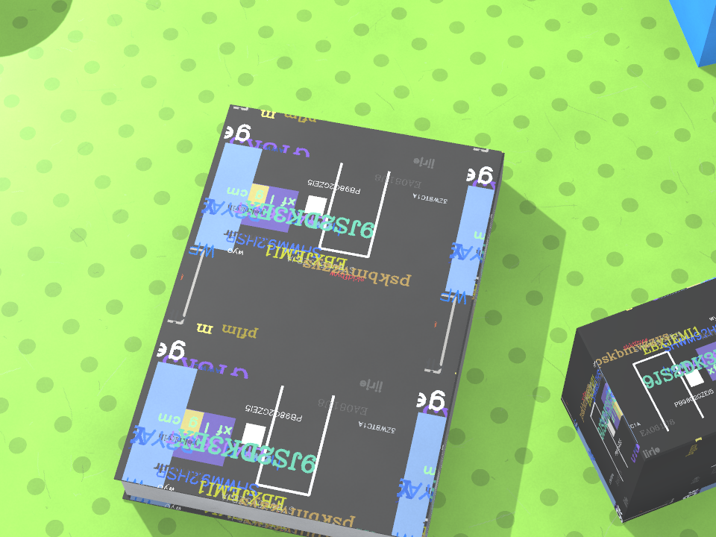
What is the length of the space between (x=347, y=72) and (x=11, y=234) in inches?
7.30

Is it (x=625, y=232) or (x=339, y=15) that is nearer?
(x=625, y=232)

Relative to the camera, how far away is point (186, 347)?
709 millimetres

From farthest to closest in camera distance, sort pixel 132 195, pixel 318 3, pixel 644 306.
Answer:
pixel 318 3
pixel 132 195
pixel 644 306

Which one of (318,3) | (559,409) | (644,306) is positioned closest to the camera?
(644,306)

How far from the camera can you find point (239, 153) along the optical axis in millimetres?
757

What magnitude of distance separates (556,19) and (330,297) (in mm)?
208

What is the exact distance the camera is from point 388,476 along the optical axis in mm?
678

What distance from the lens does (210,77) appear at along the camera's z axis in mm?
808

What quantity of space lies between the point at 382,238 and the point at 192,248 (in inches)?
3.42

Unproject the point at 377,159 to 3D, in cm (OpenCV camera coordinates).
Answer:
(0.9, -5.1, 75.3)

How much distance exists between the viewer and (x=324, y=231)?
735 mm

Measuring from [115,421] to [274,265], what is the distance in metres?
0.100

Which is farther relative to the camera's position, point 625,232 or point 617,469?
point 625,232

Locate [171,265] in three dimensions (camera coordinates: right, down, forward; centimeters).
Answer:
(-8.8, -0.2, 75.7)

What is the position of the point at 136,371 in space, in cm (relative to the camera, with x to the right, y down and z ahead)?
(-10.1, 4.7, 73.1)

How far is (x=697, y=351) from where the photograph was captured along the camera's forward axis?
64.9 cm

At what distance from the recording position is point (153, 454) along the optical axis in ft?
2.247

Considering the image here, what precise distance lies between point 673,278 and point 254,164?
8.01 inches

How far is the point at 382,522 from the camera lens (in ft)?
2.193

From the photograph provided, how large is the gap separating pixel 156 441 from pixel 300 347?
0.075 m

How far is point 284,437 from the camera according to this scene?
687 millimetres
